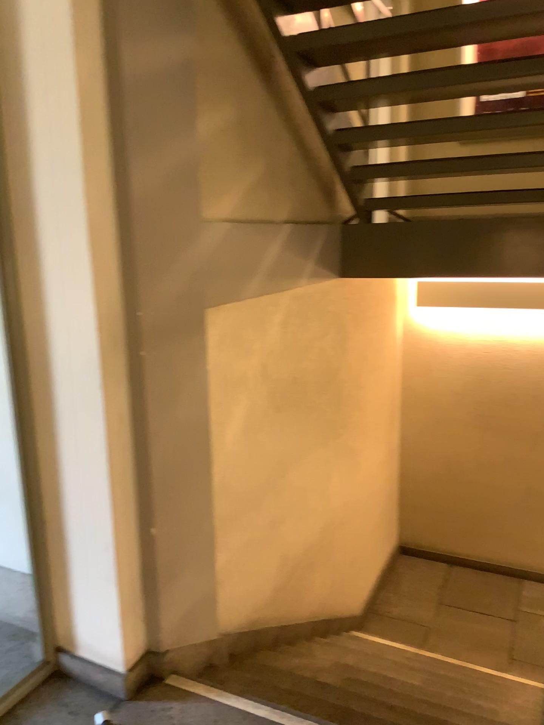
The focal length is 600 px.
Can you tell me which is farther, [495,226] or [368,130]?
[495,226]

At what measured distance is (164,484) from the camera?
2.51m

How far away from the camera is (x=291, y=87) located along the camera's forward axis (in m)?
3.14

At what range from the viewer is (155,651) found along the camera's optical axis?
2.49m

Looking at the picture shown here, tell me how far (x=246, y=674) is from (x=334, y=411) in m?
1.88

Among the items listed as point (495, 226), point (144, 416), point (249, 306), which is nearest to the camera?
point (144, 416)

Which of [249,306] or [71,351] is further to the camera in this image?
[249,306]

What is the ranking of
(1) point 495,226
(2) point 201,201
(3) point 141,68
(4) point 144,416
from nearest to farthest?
1. (3) point 141,68
2. (4) point 144,416
3. (2) point 201,201
4. (1) point 495,226

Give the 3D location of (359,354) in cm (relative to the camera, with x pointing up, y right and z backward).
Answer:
(0, 68, -462)

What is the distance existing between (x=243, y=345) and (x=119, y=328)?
106cm

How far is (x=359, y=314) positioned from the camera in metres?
4.64

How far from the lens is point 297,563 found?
3.94m

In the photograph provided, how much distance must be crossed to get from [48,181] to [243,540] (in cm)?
210

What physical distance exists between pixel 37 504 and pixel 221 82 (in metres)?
2.01

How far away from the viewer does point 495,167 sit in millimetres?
3367

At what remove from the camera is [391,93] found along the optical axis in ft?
9.59

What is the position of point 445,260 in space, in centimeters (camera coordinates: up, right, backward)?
(59, 110, -380)

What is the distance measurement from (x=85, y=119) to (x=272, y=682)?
2484 millimetres

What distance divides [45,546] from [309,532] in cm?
203

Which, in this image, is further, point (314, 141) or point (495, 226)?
point (495, 226)

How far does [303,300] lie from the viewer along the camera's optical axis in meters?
3.80

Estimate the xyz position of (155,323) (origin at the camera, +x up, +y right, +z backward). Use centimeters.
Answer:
(12, -44, -233)

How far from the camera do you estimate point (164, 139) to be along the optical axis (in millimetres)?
2312
